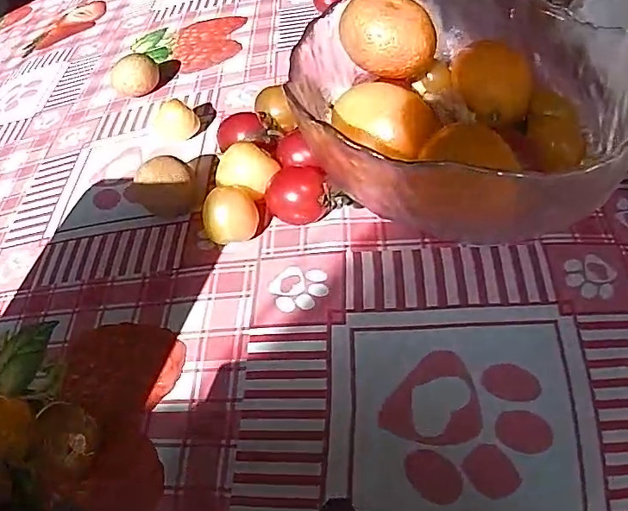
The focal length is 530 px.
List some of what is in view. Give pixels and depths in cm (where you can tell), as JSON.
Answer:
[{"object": "mandarin", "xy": [387, 34], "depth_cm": 17.8}, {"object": "glass bowl", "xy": [463, 205]}, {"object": "strawberry-print tablecloth", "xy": [455, 412], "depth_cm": 13.6}]

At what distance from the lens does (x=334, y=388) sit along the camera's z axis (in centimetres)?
14.6

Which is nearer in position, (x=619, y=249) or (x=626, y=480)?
(x=626, y=480)

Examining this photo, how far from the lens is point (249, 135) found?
0.202m

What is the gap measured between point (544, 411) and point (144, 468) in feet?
0.377

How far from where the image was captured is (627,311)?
14.6 cm

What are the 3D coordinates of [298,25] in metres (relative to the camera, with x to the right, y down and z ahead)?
(-0.003, -0.138, 0.297)

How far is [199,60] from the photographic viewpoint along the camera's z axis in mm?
289

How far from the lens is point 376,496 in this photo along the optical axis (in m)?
0.124

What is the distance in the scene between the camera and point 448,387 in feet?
0.461

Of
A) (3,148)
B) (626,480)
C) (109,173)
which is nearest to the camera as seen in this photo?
(626,480)

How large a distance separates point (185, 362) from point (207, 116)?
0.134 m

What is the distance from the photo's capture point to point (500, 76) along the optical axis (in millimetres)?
183

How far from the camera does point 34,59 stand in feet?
1.179

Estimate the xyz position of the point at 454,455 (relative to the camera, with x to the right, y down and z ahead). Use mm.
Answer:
(38, 49, 128)

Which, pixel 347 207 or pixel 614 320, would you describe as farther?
pixel 347 207

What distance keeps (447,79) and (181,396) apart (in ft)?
0.487
